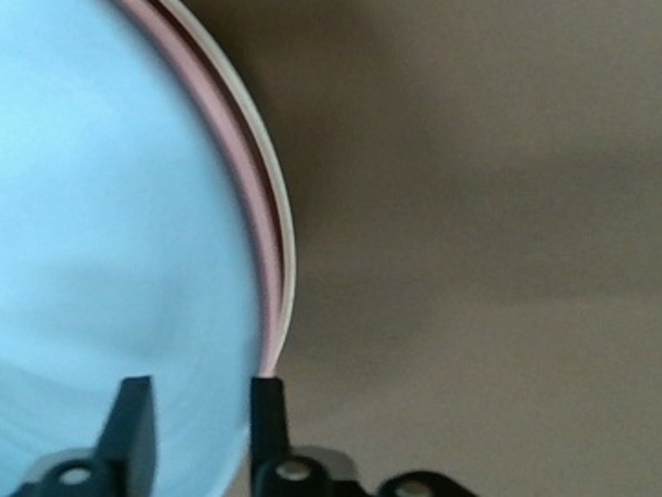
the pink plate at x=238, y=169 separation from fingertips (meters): 0.058
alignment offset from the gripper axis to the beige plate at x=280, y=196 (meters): right 0.020 and up 0.048
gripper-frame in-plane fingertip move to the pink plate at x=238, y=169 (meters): right 0.009 and up 0.057
